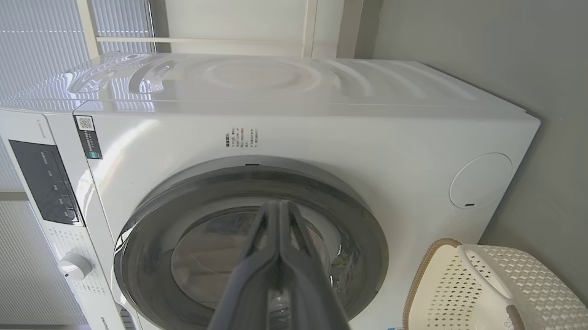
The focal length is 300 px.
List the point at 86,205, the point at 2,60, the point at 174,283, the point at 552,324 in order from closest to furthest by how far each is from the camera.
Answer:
the point at 552,324 < the point at 86,205 < the point at 174,283 < the point at 2,60

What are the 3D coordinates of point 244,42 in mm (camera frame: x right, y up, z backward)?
(-172, 427, -1018)

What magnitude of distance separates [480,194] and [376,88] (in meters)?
0.239

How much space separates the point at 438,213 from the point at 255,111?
348 mm

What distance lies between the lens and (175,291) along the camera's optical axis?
0.525 metres

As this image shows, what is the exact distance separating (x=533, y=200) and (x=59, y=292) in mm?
1826

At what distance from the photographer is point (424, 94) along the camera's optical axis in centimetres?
49.5

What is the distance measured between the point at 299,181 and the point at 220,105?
14.7 cm

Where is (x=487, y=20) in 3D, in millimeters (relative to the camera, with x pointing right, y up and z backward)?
(363, 272, -573)

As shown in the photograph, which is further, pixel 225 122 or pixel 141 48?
pixel 141 48

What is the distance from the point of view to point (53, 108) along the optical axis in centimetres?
35.7

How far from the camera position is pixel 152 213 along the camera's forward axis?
1.296 feet

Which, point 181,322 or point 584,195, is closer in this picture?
point 584,195

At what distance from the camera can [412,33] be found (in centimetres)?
82.2

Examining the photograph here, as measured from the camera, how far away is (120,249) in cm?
42.4

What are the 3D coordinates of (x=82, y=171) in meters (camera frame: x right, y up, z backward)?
(-0.302, -0.010, -0.397)

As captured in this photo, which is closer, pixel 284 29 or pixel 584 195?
pixel 584 195

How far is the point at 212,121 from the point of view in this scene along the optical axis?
0.376 metres

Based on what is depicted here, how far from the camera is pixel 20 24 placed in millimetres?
860

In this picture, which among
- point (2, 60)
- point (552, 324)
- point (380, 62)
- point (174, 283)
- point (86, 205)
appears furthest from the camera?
point (2, 60)

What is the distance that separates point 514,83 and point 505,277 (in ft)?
1.043

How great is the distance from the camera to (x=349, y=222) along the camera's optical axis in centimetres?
44.1

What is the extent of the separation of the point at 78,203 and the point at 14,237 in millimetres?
1163
